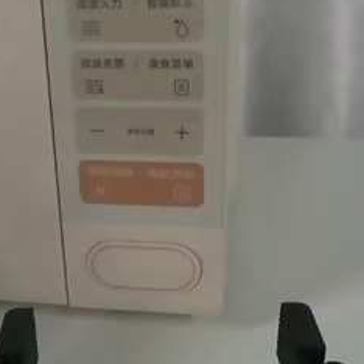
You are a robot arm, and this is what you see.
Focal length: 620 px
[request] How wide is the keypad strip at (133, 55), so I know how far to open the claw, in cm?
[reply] about 2.2 centimeters
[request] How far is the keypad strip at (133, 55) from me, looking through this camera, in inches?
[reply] about 10.6 inches
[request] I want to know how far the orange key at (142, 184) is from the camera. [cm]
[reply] about 29.0 centimeters
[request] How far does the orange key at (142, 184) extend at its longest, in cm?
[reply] about 5.8 centimeters
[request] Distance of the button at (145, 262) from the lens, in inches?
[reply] about 12.1 inches
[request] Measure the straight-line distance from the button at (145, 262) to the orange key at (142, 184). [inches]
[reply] about 1.7 inches
